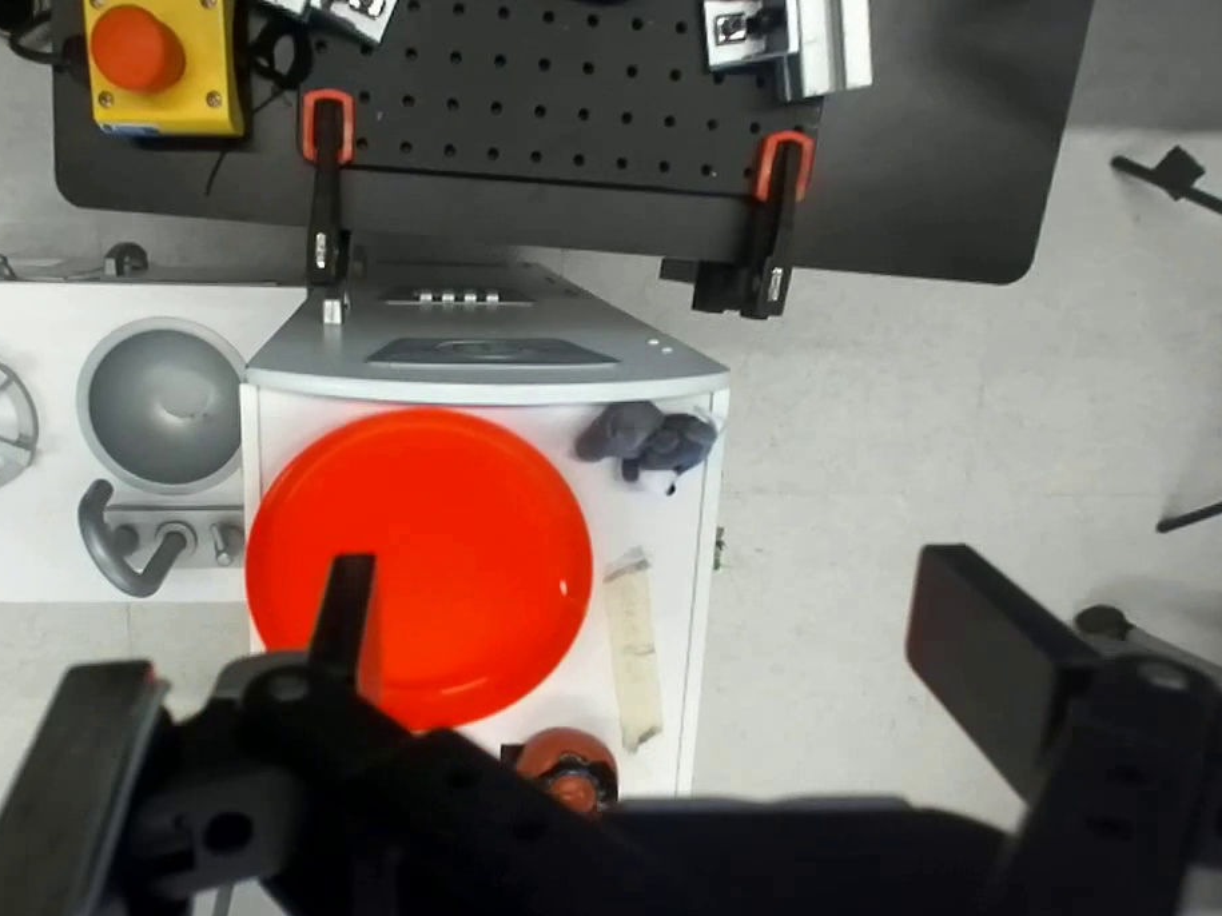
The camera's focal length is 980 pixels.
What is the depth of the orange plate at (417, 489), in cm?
52.4
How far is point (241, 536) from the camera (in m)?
0.903
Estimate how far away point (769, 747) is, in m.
1.521
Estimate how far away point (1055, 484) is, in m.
1.424
